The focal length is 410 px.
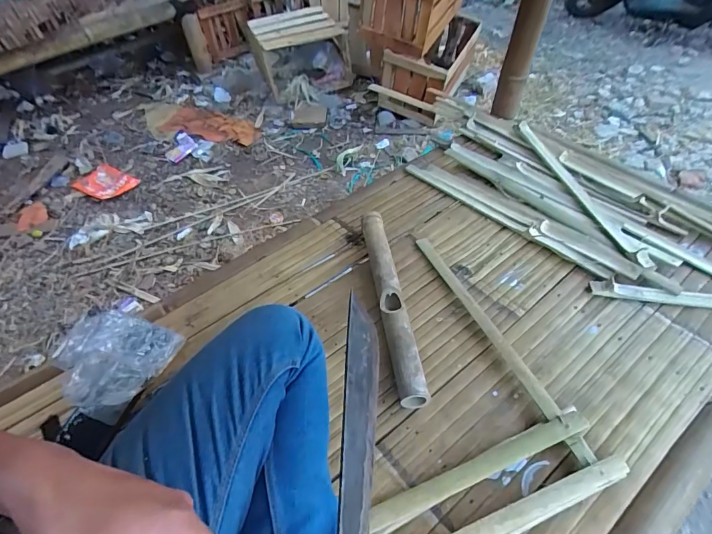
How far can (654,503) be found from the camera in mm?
507

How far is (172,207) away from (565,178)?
177.7 cm

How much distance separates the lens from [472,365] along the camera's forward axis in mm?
655

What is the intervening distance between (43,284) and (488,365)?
1.859 m

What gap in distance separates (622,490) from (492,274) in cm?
38.0

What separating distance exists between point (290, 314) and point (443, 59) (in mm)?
2480

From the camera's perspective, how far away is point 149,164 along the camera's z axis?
2.252 metres

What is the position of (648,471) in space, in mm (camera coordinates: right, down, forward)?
(377, 264, 531)

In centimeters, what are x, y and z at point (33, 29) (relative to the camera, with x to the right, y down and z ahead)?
(-158.8, -117.3, 202.9)

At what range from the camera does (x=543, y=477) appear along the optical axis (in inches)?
21.24

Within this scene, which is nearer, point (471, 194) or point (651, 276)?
point (651, 276)

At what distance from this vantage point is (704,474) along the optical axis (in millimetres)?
528

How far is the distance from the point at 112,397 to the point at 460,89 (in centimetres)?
256.1

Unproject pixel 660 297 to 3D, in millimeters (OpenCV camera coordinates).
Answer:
(525, 52, 710)

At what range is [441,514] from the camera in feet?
1.705

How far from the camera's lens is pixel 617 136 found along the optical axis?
7.042 ft

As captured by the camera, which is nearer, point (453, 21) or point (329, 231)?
point (329, 231)

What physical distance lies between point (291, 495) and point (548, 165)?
874 mm

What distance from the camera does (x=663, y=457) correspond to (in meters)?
0.544

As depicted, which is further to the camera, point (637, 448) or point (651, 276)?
point (651, 276)

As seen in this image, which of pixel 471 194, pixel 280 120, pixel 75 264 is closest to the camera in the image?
pixel 471 194

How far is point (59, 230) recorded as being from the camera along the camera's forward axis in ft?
6.358

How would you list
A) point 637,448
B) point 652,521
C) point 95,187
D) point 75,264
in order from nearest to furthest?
point 652,521 → point 637,448 → point 75,264 → point 95,187
